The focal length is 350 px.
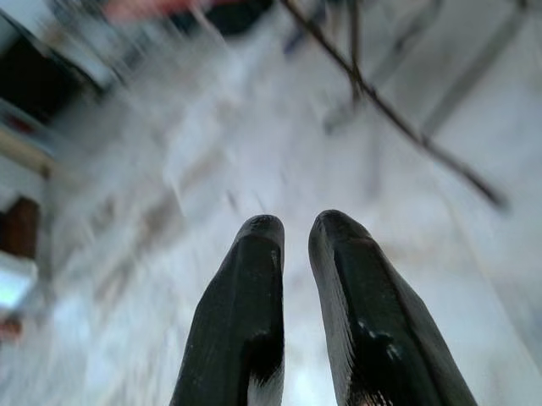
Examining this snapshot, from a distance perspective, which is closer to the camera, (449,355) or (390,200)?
(449,355)

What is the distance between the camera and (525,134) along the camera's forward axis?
0.86 meters

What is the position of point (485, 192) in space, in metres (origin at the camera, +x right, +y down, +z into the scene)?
(0.528, -0.020, 0.848)

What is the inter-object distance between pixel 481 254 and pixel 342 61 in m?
0.55

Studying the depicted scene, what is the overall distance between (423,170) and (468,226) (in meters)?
0.20

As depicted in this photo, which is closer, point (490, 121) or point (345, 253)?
point (345, 253)

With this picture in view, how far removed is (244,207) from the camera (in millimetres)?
1326

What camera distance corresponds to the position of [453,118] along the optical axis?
98.6 centimetres

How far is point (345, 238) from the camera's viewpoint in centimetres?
7.7

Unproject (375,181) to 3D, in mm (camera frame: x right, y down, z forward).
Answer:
(303, -57, 1018)

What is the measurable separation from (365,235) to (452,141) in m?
1.00

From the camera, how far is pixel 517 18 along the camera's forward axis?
1.04m

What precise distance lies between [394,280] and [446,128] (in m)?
1.06

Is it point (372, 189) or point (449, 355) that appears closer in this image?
point (449, 355)

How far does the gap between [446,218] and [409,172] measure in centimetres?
17.6

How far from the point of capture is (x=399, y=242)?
888 mm

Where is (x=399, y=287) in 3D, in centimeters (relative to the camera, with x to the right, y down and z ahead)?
(2.3, 1.6, 6.4)

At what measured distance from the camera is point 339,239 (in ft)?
0.25

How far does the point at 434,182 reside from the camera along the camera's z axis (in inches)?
36.09

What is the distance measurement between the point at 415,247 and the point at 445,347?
2.857 feet

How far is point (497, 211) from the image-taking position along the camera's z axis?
0.82 meters
